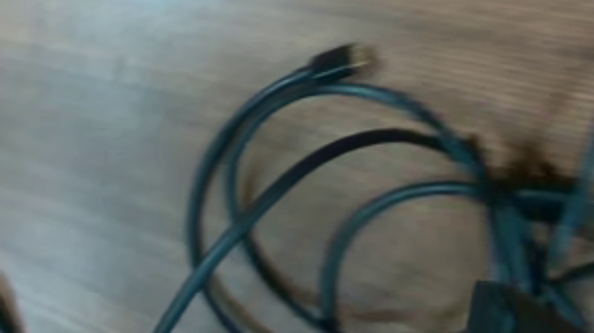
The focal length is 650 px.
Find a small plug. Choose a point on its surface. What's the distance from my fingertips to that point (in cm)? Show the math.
Where the fingertips would meet: at (220, 313), depth ≈ 9.5 cm
Small plug: at (346, 59), depth ≈ 30.5 cm
Forward = object depth − fingertip depth = 30.5 − 9.5 = 21.0 cm
Right of the fingertips ≈ 5.8 cm
Down from the fingertips ≈ -4.2 cm
Total distance = √(forward² + right² + down²) = √(21.0² + 5.8² + (-4.2)²) = 22.2 cm
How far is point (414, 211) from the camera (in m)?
0.295
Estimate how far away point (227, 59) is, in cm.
33.1
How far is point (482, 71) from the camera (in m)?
0.280
